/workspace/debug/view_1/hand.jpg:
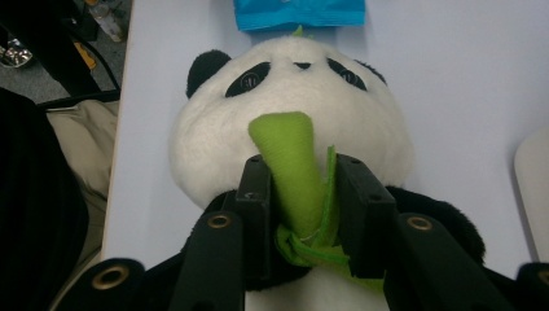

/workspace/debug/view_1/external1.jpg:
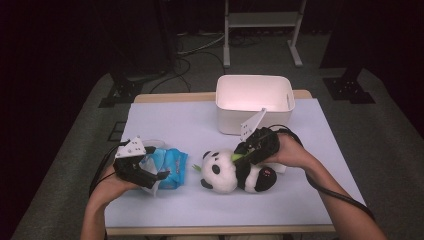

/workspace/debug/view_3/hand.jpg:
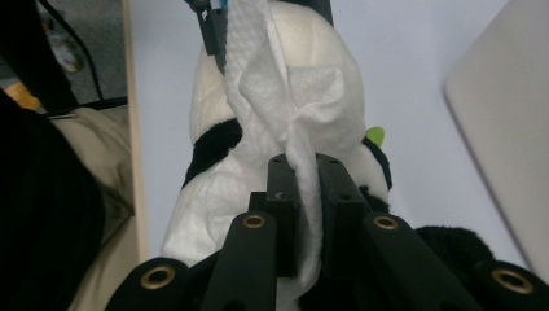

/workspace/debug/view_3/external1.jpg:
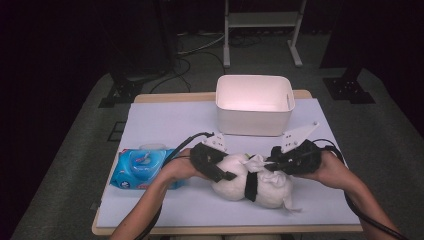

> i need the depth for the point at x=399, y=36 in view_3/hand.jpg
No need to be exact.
Roughly 340 millimetres
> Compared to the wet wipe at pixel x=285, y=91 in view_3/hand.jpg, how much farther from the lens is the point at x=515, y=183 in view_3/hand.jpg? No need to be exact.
Roughly 115 millimetres
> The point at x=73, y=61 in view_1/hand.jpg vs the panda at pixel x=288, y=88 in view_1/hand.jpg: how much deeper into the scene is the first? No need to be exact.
Roughly 338 millimetres
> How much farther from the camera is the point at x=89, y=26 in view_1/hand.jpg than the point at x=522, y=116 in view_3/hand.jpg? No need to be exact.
899 millimetres
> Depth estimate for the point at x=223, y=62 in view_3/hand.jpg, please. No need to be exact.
Roughly 157 millimetres
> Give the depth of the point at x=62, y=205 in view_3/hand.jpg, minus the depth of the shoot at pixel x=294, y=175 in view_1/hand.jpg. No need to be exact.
212 millimetres
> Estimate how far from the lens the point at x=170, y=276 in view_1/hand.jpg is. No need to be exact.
Roughly 61 millimetres
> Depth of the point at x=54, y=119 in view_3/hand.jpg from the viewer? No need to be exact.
Roughly 383 millimetres
